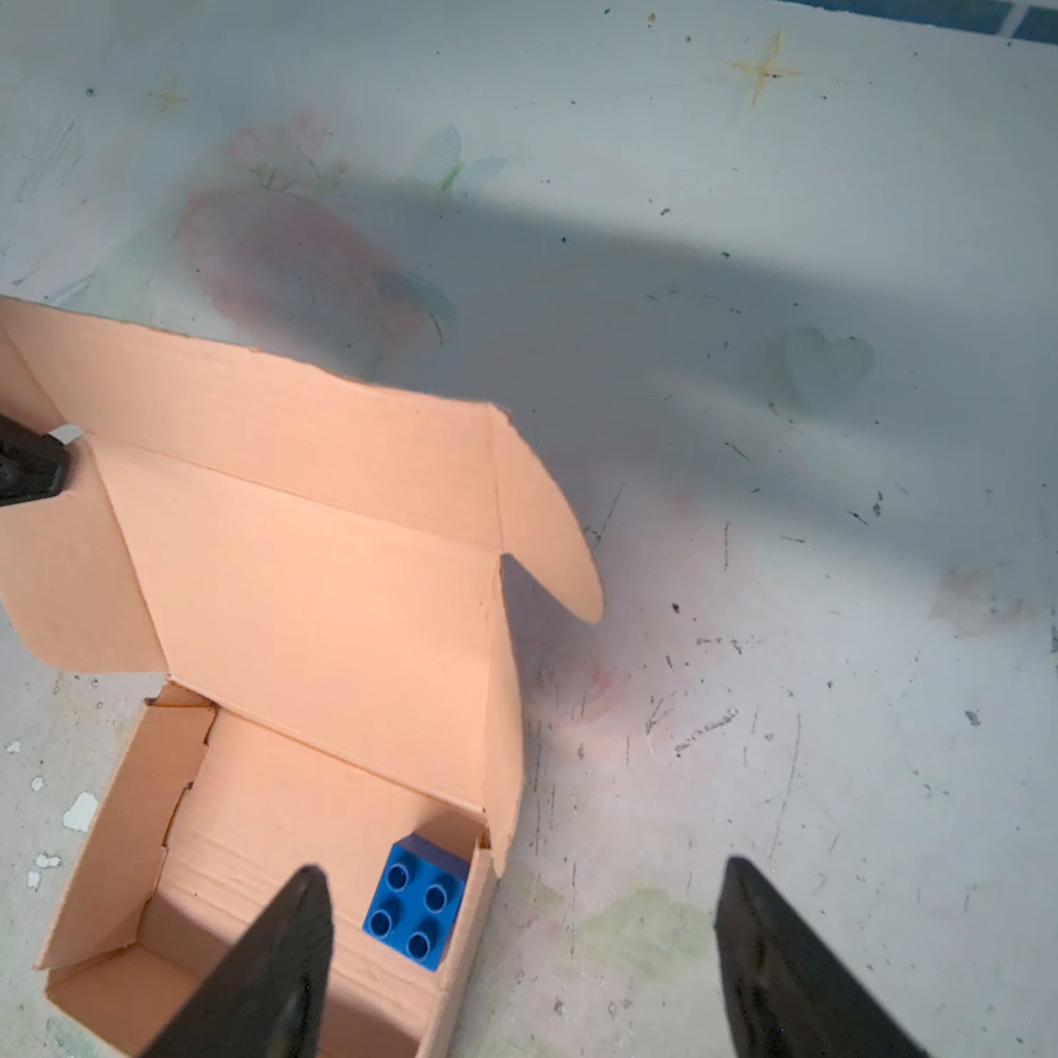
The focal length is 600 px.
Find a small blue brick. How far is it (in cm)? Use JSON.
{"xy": [418, 903], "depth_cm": 22.3}
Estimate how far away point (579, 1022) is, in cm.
22.6
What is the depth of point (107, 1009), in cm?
23.4
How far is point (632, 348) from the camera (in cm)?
26.6
